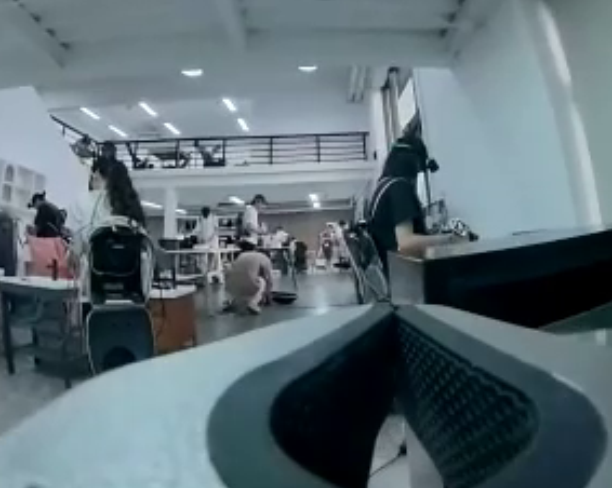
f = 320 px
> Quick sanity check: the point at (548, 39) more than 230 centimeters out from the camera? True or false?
False
